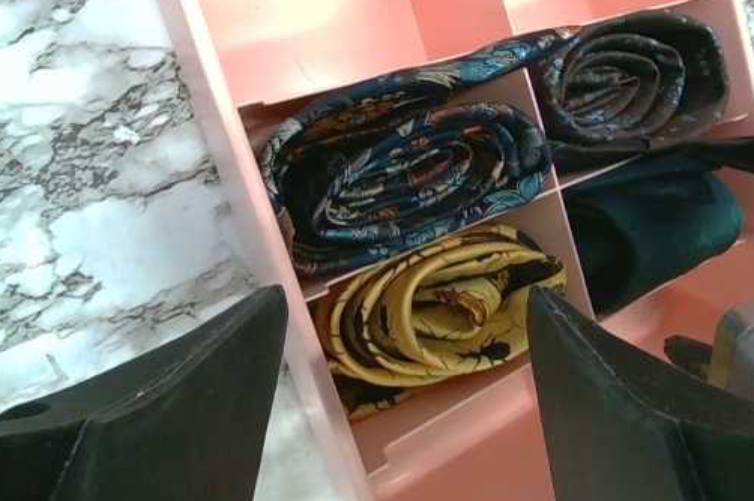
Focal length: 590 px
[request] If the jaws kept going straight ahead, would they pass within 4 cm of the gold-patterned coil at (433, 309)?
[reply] No
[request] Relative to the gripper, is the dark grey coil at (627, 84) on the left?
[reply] No
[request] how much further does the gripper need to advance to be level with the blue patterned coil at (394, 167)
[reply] About 7.7 cm, forward only.
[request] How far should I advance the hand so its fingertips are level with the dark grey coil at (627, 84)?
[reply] 15.7 cm in the pointing direction.
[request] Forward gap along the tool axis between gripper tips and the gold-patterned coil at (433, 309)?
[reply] Around 3.7 cm forward.
